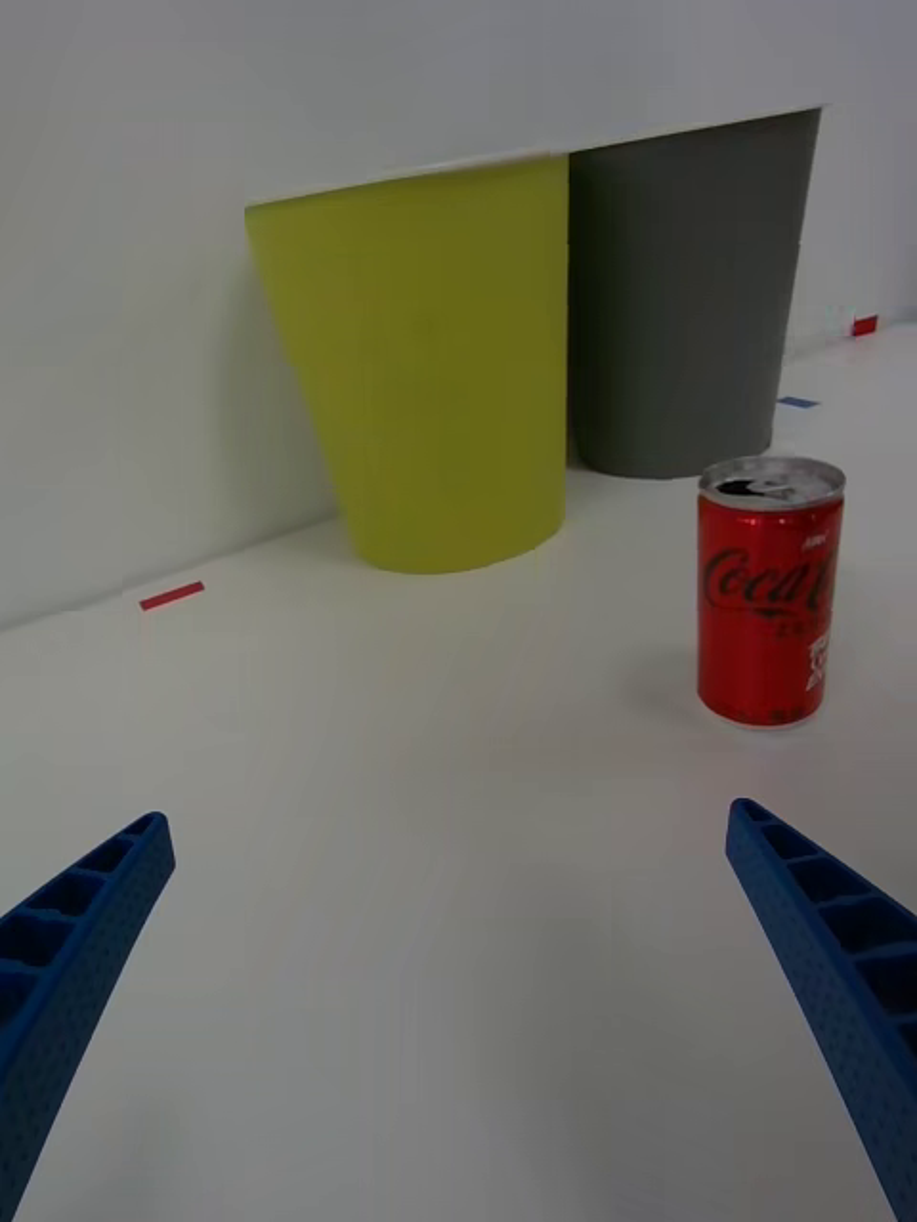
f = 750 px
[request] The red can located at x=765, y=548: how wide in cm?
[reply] 5 cm
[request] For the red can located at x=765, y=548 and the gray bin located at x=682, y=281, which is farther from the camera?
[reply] the gray bin
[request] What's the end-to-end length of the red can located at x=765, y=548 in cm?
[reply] 11 cm
